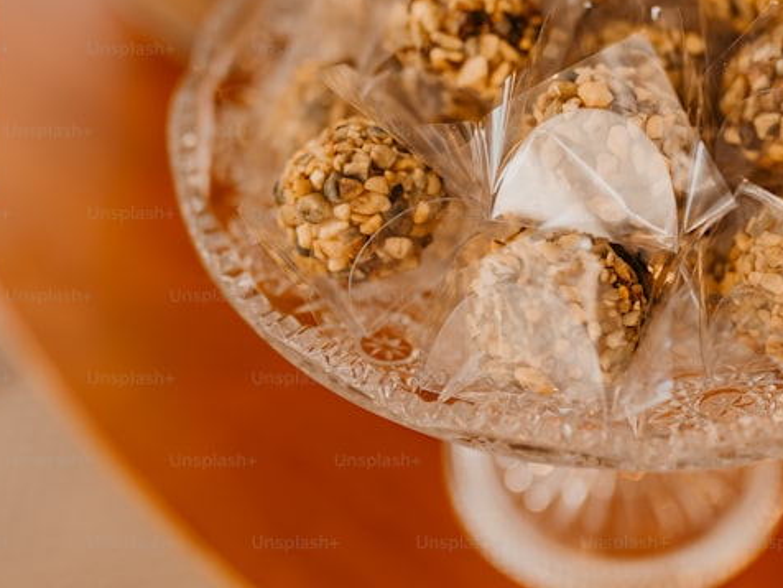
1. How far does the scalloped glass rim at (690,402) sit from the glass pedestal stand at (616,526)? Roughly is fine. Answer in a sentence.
I'd say 5 in.
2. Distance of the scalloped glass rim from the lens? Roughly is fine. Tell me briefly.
Approximately 13 in.
